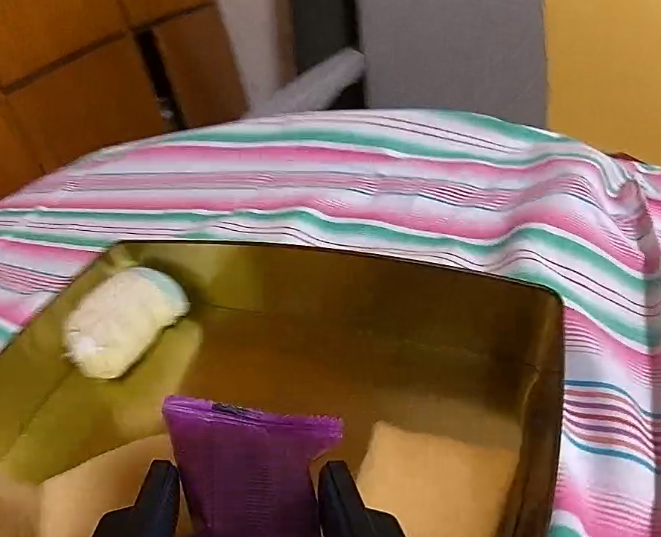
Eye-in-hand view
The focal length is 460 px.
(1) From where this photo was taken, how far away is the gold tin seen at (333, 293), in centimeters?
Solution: It's 24.1 centimeters away.
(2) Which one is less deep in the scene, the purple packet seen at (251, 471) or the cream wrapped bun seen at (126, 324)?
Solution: Closer: the purple packet
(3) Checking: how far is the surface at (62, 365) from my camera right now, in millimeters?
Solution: Its depth is about 249 millimeters.
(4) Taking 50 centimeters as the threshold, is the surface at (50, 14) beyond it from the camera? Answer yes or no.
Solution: Yes
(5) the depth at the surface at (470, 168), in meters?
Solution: Around 0.373 meters.
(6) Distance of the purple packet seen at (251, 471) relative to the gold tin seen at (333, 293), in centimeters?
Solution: Around 14.1 centimeters, point to point.
